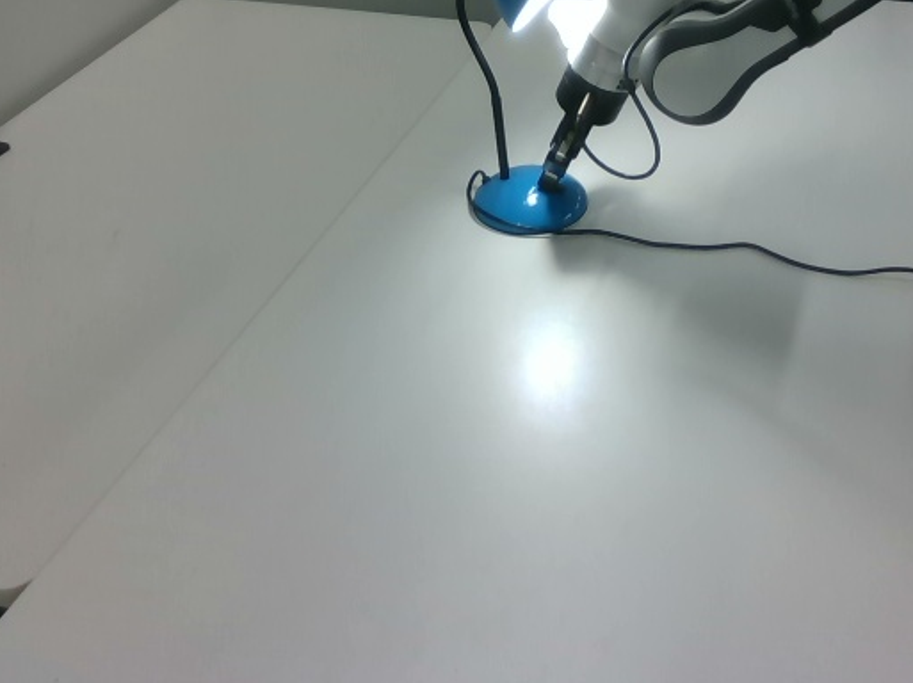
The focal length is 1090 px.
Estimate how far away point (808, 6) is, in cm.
91.6
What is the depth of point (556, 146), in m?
1.225
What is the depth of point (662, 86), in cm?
99.0
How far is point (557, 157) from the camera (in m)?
1.178
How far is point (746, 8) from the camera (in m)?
0.942
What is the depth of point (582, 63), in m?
1.116
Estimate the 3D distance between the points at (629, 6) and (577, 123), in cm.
15.6
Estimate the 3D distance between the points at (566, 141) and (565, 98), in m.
0.048
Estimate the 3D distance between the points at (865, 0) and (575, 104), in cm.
33.4
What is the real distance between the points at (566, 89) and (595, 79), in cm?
4.8
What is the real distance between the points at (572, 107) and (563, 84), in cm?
2.7
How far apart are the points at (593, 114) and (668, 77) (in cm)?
17.8
